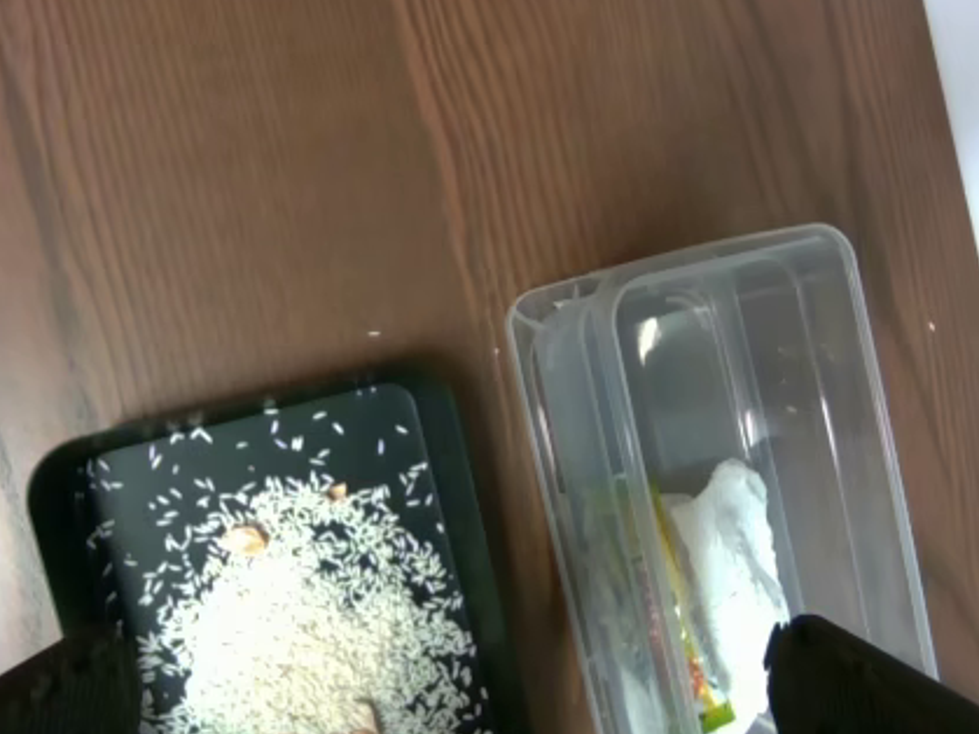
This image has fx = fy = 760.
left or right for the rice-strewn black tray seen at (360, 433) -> left
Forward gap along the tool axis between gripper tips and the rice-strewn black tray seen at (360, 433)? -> ~26.8 cm
